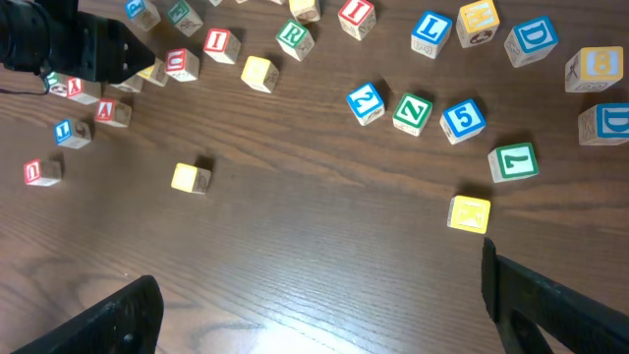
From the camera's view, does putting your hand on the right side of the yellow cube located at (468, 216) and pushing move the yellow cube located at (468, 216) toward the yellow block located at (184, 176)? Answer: Yes
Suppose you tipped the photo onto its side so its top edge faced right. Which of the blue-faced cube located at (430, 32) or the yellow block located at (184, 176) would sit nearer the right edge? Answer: The blue-faced cube
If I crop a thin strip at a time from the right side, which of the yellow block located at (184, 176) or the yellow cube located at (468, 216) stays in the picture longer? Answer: The yellow block
